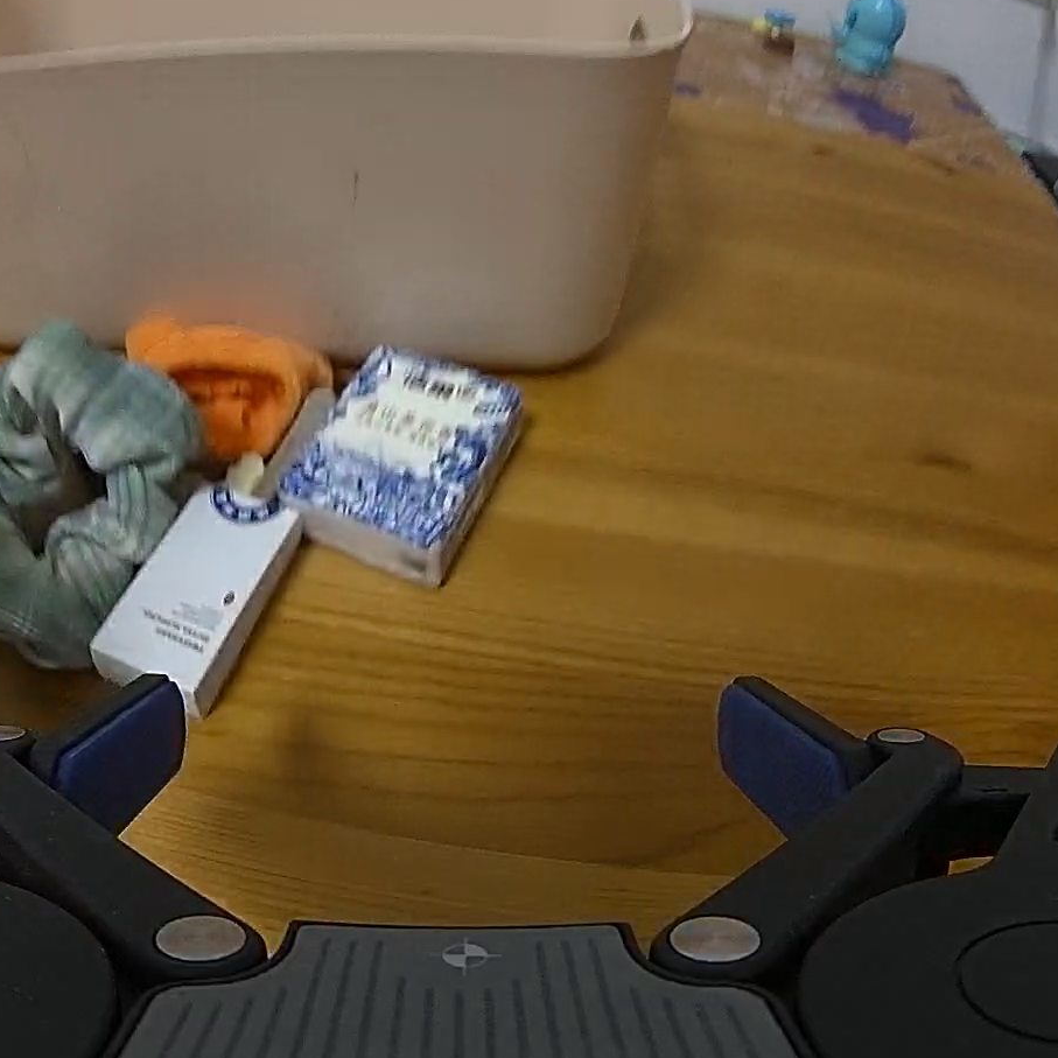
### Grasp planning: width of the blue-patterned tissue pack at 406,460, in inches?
2.0 inches.

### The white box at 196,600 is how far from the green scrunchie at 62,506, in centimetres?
5.2 centimetres.

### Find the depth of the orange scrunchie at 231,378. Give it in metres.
0.256 metres.

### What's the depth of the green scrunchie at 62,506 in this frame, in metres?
0.225 metres.

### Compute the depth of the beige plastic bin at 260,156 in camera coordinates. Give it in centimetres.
21.6 centimetres.

